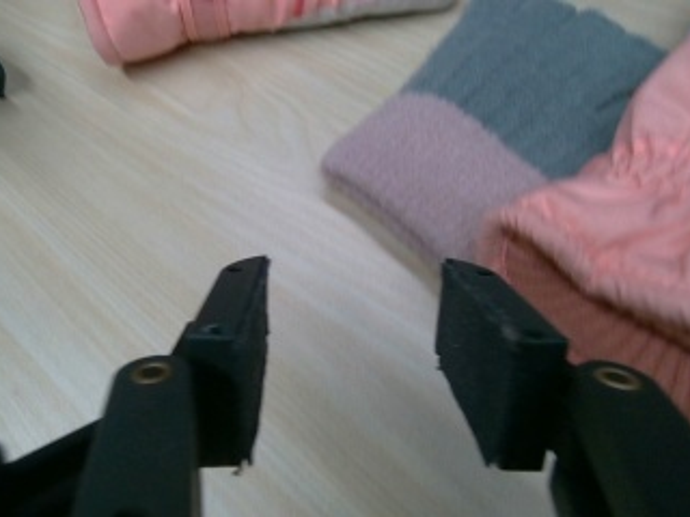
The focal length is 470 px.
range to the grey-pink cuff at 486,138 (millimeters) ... 187
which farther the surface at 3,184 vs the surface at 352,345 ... surface at 3,184
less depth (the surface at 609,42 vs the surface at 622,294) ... surface at 622,294
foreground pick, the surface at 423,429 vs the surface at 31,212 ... surface at 423,429
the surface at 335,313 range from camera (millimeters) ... 172
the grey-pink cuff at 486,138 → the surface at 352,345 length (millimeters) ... 95
